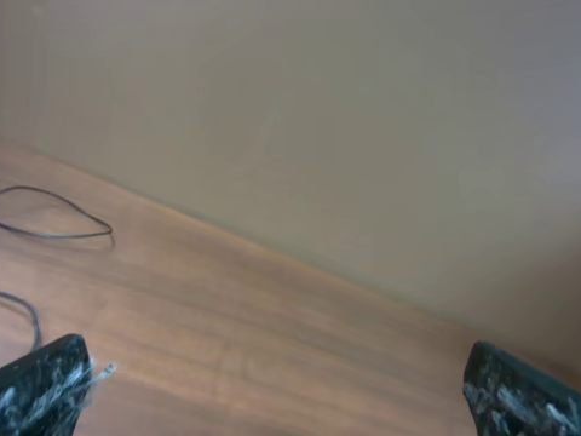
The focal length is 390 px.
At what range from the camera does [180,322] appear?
0.524m

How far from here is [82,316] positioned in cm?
46.0

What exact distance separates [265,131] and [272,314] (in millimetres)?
313

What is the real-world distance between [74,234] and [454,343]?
2.439 ft

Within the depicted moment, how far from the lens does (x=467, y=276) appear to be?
849mm

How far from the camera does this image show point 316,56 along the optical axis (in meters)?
0.635

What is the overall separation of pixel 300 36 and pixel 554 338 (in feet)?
2.935

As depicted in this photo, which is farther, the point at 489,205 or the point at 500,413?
the point at 489,205

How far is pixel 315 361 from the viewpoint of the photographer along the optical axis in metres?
0.585

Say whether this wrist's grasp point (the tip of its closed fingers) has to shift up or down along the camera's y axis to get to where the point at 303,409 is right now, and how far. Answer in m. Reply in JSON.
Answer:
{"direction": "down", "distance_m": 0.212}

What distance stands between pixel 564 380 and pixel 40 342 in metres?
1.061

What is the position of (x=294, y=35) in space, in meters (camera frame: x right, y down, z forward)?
(0.006, -0.288, 0.620)

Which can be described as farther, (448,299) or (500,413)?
(448,299)

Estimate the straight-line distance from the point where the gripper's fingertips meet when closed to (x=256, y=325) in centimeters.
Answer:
51.3

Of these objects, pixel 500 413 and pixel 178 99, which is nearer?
pixel 500 413

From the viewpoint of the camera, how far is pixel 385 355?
67.7 cm

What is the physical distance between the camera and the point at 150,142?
0.694 metres

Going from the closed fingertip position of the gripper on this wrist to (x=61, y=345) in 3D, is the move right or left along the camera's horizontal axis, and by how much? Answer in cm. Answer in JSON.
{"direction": "left", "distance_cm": 4.7}

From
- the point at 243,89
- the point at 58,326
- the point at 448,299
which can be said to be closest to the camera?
the point at 58,326

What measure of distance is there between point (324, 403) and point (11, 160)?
2.059ft

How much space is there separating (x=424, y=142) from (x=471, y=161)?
0.100 meters

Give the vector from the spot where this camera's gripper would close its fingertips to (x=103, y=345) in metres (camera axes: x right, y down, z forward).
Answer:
(-0.212, 0.113, 0.348)

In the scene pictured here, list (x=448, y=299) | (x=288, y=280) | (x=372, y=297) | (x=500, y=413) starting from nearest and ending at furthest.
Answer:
1. (x=500, y=413)
2. (x=288, y=280)
3. (x=372, y=297)
4. (x=448, y=299)

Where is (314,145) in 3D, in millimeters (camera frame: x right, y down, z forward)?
(42, -129, 705)

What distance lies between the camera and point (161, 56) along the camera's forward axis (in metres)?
0.628

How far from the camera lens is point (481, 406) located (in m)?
0.090

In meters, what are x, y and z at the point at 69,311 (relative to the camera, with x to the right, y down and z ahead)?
(-0.262, 0.111, 0.458)
